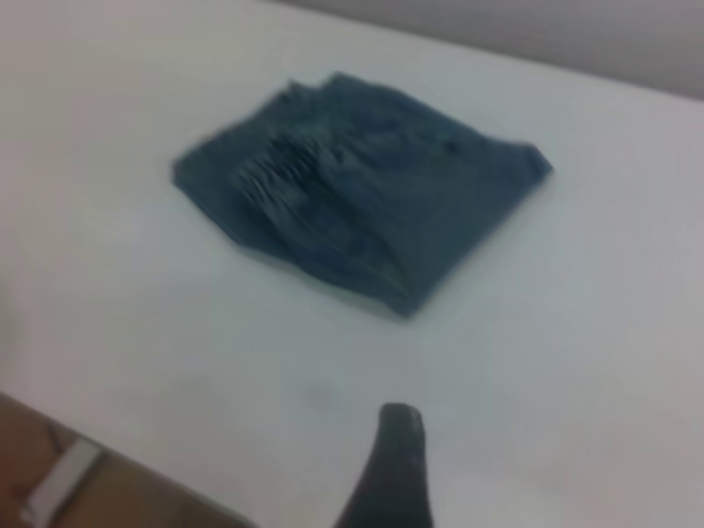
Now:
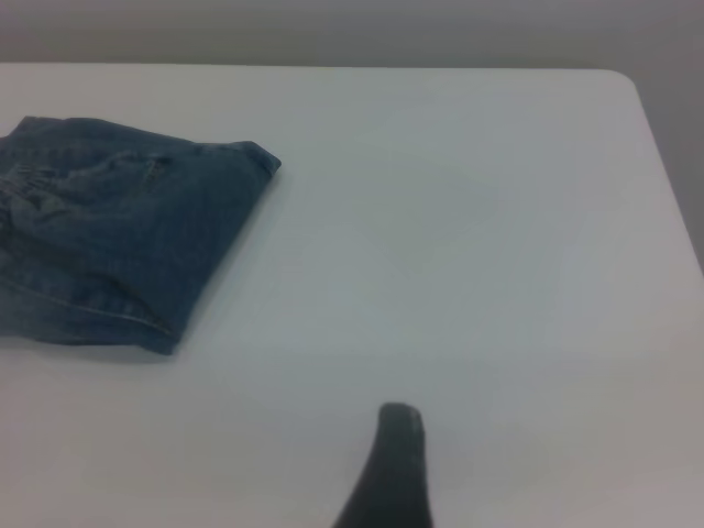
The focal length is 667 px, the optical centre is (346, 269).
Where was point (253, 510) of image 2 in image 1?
[446, 481]
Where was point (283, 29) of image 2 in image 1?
[594, 38]
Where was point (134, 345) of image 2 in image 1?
[380, 302]
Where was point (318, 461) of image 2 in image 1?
[515, 462]
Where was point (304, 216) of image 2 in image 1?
[563, 230]
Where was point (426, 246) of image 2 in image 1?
[682, 297]
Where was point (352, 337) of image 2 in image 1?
[579, 361]
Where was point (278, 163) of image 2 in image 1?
[552, 172]
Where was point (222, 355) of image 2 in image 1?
[452, 336]
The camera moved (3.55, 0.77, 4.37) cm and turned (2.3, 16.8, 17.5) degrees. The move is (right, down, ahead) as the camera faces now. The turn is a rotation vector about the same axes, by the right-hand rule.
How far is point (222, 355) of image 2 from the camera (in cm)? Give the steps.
Match in image 1: (452, 336)
Lens distortion: small
Corrected for the turn = (452, 336) rotated by (-2.3, -16.8, -17.5) degrees = (277, 357)
Disparity in x = 277 - 222 = 55 px
Pixels from centre = 277 - 346 = -69 px
Depth = (focal length × move right - pixels from centre × move ahead) / disparity = (667 × 3.55 - (-69) × 4.37) / 55 = (2367.85 - (-301.53)) / 55 = 2669.38 / 55 = 48.5 cm
